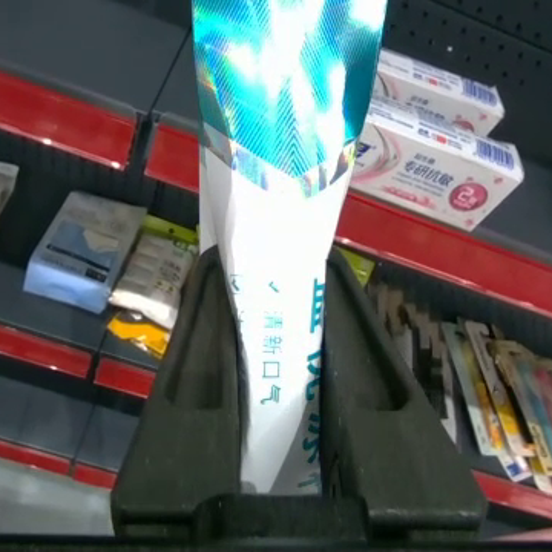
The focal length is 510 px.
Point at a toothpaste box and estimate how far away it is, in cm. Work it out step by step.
Pixel: (434, 169)
Opposite edges: (421, 212), (452, 127)
Size in pixels = sqrt((452 - 421)^2 + (212 - 127)^2) = 90 px
True size: about 6.7 cm
Distance from the camera = focal length * true size / size in pixels = 510 * 6.7 / 90 = 38.0 cm
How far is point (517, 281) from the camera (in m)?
0.431
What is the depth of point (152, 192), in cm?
88.9
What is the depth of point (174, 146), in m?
0.386
